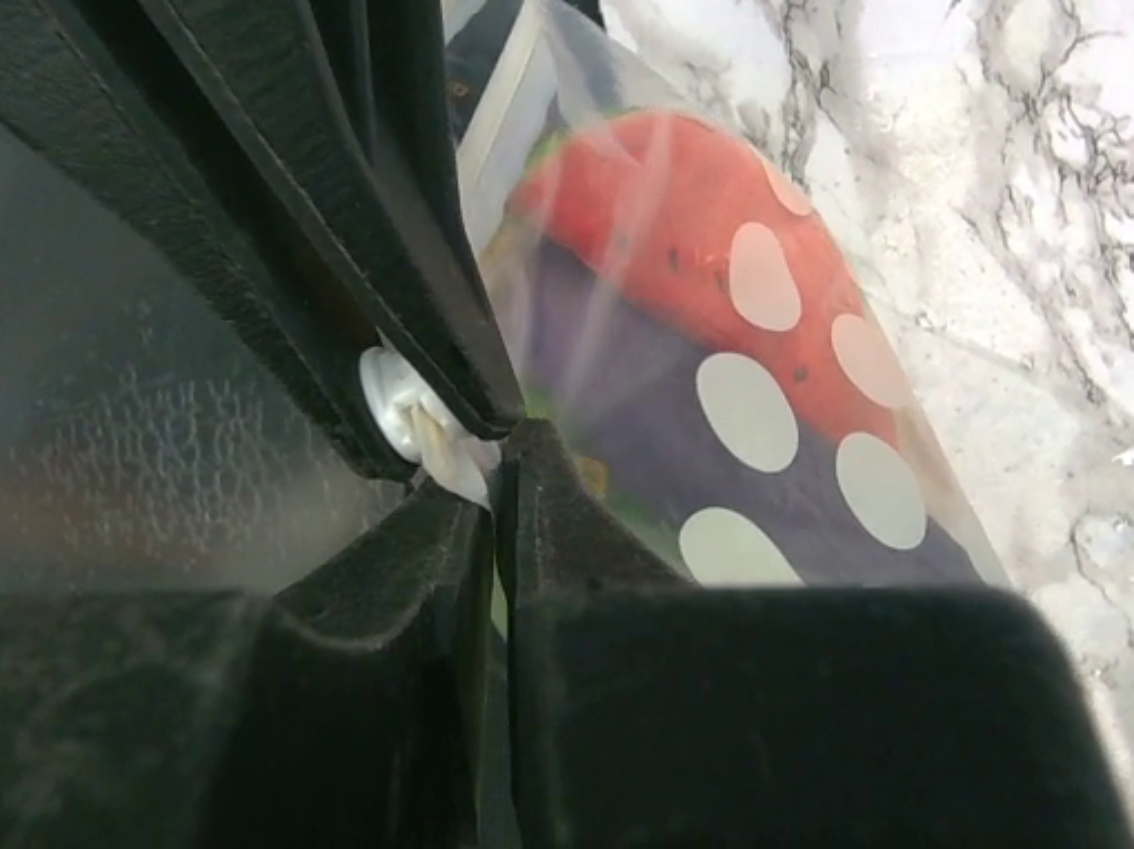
- the small round white slider at (416, 421) z-depth (centimeters): 10.7
- the small round white slider at (416, 421) estimated length (centimeters): 2.2
